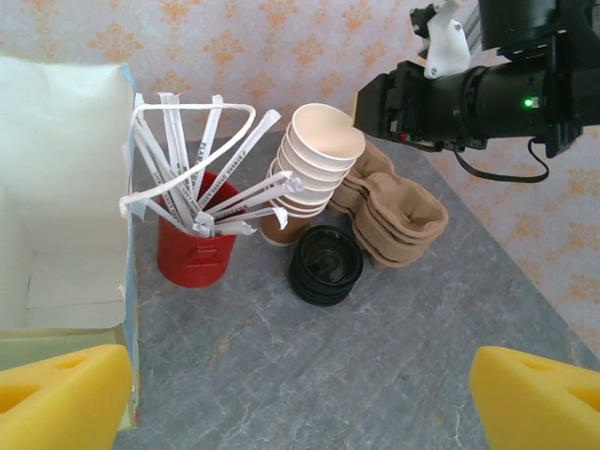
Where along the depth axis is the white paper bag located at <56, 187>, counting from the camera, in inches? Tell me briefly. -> The white paper bag located at <56, 187> lies at roughly 13.6 in from the camera.
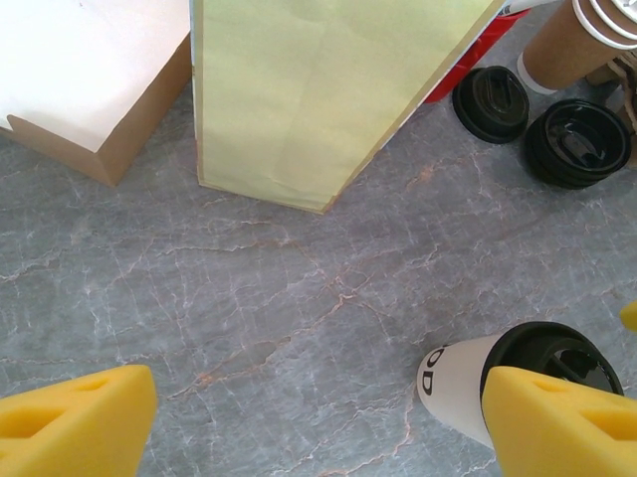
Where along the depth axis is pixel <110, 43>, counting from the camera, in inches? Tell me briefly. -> Pixel <110, 43> lies at roughly 12.0 in from the camera.
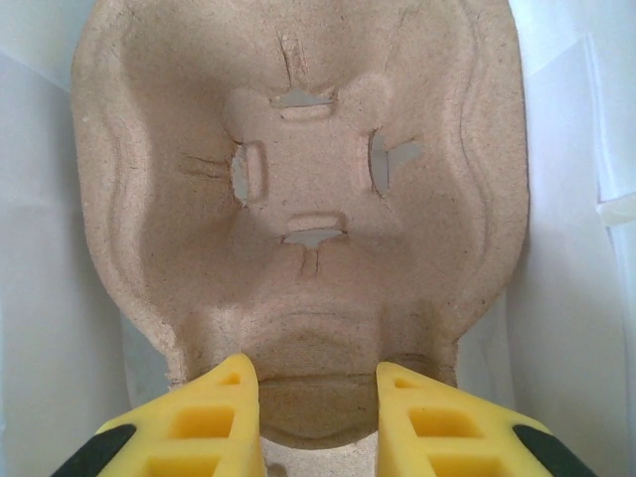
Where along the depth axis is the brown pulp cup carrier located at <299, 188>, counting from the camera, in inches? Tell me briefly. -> The brown pulp cup carrier located at <299, 188> lies at roughly 4.7 in from the camera.
